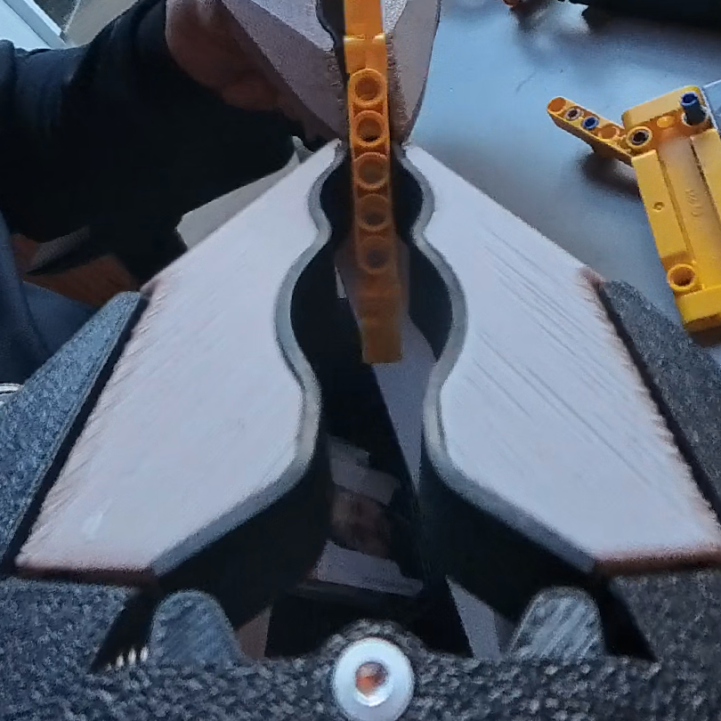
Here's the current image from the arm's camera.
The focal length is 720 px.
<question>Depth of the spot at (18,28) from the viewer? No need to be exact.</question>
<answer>427 cm</answer>
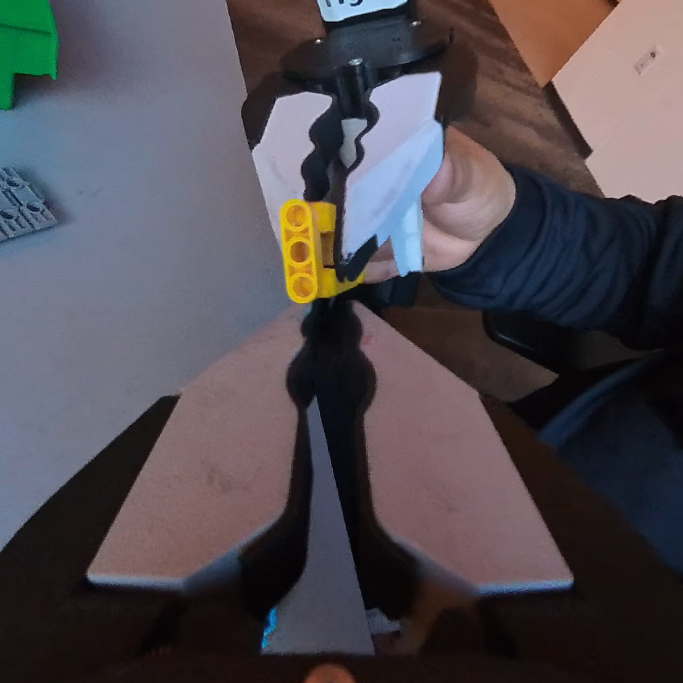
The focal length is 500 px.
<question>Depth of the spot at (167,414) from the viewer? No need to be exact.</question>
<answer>9 cm</answer>
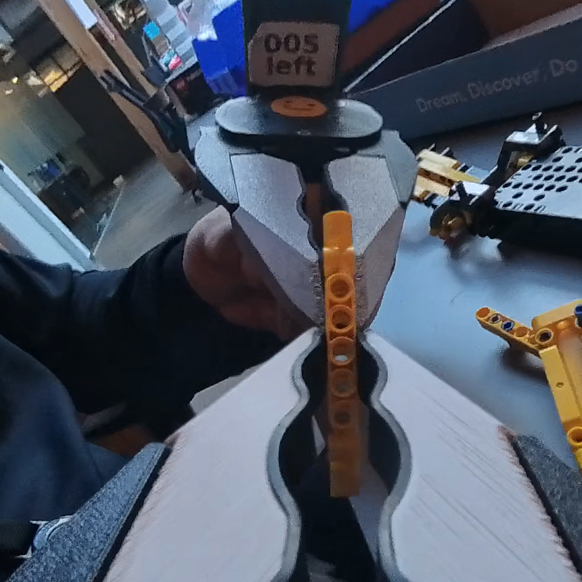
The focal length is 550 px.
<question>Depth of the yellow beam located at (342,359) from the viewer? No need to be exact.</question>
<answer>13 cm</answer>
